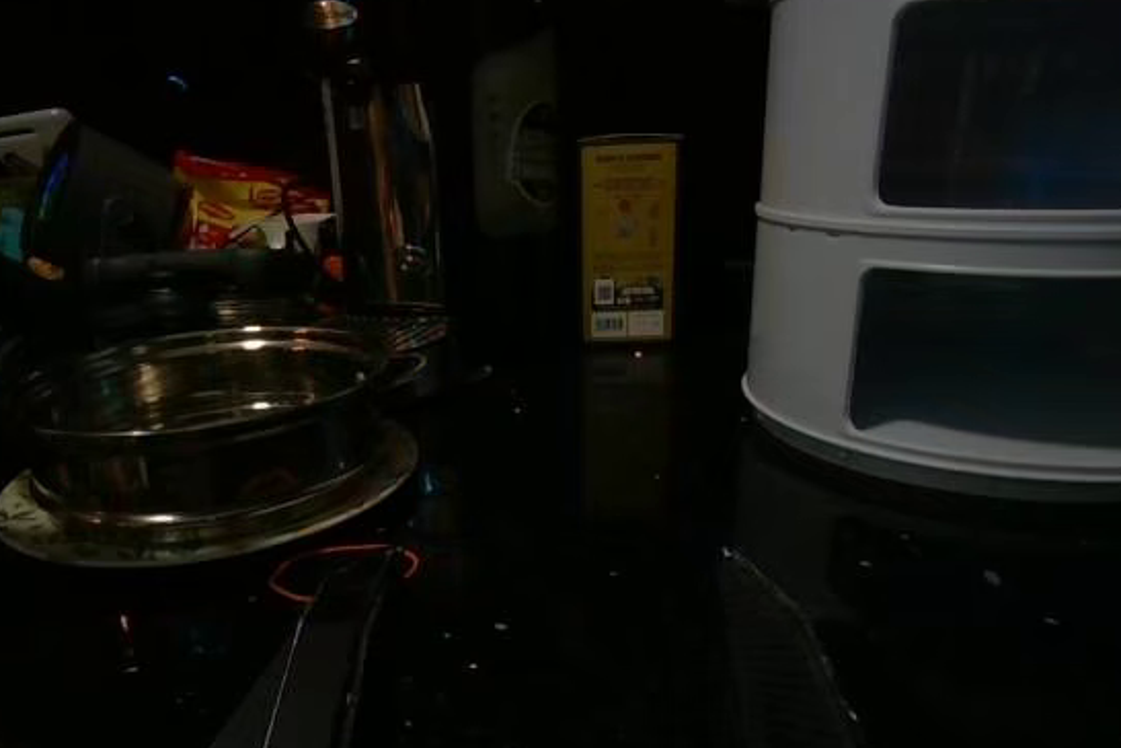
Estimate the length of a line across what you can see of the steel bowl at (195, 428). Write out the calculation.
True size ~ 13.2 cm
Endpoints: (37, 453), (370, 402)
Size in the image = sqrt((370 - 37)**2 + (453 - 402)**2) = 337 px
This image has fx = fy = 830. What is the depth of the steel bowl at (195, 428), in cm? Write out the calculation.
Depth = focal length * true size / size in the image = 830 * 13.2 / 337 = 32.5 cm
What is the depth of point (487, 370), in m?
0.56
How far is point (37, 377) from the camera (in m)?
0.38
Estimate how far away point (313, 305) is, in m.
0.72
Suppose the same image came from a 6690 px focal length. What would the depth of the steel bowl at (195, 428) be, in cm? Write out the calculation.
Depth = focal length * true size / size in the image = 6690 * 13.2 / 337 = 262.0 cm
